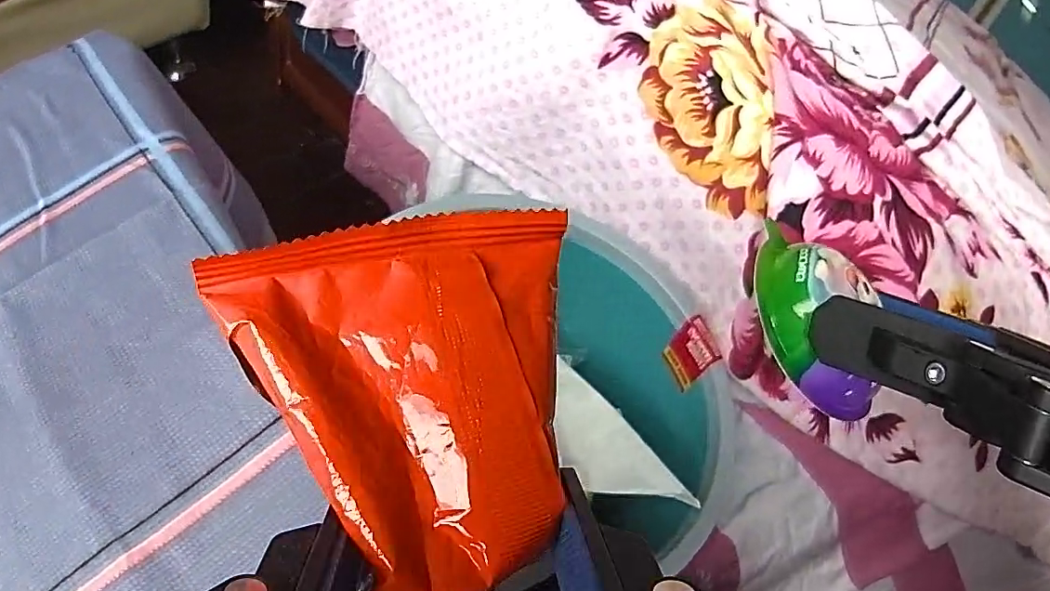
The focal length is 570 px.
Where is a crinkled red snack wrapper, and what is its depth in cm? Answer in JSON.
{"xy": [400, 348], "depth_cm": 10.4}
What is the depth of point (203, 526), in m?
0.163
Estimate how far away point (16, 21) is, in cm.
54.8
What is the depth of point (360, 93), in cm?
51.0
